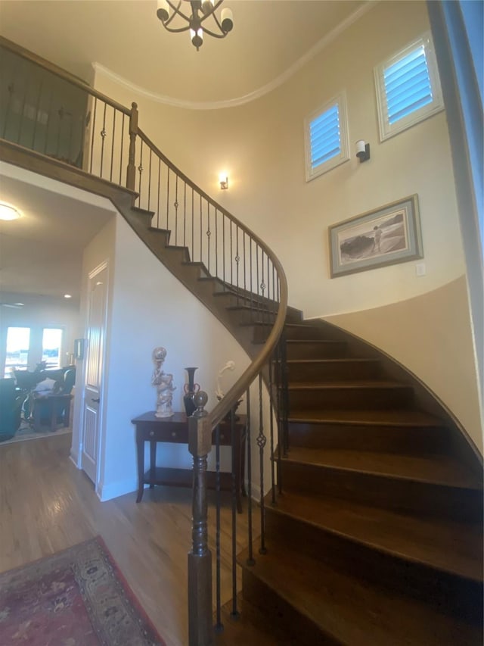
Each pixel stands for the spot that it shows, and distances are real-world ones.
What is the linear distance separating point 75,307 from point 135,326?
7.99 m

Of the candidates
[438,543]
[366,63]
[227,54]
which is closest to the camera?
[438,543]

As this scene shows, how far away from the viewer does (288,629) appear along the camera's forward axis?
1181 mm

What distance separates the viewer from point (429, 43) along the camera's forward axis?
2.79 m

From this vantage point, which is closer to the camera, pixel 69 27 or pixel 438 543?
pixel 438 543

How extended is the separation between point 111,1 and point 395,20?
3.31 metres

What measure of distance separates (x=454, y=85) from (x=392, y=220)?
2714 mm

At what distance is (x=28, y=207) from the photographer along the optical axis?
8.87ft

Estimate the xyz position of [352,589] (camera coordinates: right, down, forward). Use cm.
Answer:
(48, 117, 123)

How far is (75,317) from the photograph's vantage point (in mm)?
10164

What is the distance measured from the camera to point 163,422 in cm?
260

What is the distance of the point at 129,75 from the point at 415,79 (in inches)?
150

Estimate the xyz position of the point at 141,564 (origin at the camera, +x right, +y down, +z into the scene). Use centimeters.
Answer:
(-66, 157, 182)

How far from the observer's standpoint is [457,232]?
2.49m

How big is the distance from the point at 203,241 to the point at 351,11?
3315mm

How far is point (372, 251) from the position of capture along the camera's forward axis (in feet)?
10.1

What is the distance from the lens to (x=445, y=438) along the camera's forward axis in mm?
1760

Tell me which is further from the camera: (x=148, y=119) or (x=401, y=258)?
(x=148, y=119)

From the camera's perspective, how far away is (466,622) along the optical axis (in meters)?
1.06

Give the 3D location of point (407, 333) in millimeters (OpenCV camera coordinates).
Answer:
(1379, 88, 2326)

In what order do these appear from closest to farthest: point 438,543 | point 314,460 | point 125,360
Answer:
point 438,543
point 314,460
point 125,360

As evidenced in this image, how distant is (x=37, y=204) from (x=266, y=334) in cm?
253

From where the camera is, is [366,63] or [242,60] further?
[242,60]
